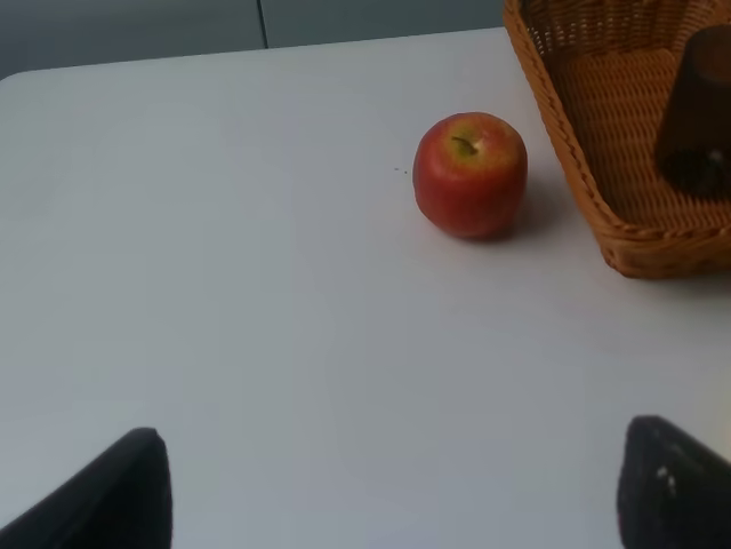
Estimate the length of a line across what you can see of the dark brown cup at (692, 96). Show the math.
Real span ≈ 11.1 cm
Opposite edges: (692, 34), (692, 196)
Span in the image = 196 − 34 = 162 px
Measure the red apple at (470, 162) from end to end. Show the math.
Real span ≈ 8.6 cm
Opposite edges: (470, 112), (470, 238)
Span in the image = 238 − 112 = 126 px
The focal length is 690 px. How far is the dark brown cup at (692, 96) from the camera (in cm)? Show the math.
Depth = focal length × real span / span in the image = 690 × 11.1 / 162 = 47.3 cm
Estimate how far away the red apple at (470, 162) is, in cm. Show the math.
Depth = focal length × real span / span in the image = 690 × 8.6 / 126 = 47.1 cm
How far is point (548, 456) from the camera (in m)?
0.395
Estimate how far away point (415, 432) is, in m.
0.407
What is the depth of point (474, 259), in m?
0.492
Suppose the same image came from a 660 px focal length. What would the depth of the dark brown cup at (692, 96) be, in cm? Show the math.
Depth = focal length × real span / span in the image = 660 × 11.1 / 162 = 45.2 cm
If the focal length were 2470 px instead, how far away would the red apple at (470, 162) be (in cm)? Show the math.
Depth = focal length × real span / span in the image = 2470 × 8.6 / 126 = 168.6 cm
